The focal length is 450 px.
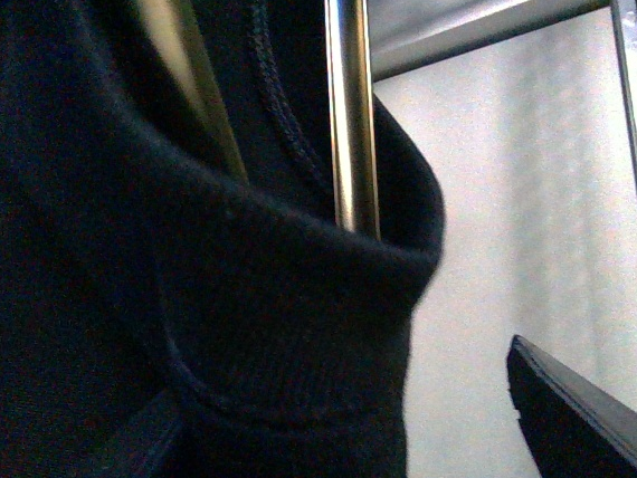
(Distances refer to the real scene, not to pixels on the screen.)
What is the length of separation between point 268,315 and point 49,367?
0.258ft

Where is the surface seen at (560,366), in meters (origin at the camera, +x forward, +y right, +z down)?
(0.084, 0.047, 0.025)

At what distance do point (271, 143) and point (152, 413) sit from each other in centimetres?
6.4

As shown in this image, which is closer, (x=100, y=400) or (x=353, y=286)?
(x=353, y=286)

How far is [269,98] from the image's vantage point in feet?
0.348

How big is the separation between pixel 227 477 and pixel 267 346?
24 mm

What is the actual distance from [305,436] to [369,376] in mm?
12

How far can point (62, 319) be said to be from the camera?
111 millimetres

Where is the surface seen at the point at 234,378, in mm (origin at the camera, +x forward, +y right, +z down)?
(65, -12, 20)

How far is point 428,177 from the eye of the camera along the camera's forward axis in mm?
84

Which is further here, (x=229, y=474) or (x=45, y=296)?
(x=45, y=296)

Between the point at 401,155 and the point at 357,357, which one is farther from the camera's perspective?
the point at 401,155

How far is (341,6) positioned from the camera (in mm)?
97

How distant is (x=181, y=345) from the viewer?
0.229ft

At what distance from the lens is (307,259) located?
0.060m

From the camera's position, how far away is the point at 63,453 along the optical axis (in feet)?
0.347

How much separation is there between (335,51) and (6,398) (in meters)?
0.114

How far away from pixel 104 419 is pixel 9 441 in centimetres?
2.4

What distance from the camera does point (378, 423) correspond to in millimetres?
66

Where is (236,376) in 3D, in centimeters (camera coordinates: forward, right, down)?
(6.4, -1.2, 2.0)

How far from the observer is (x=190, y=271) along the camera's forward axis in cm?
6.3
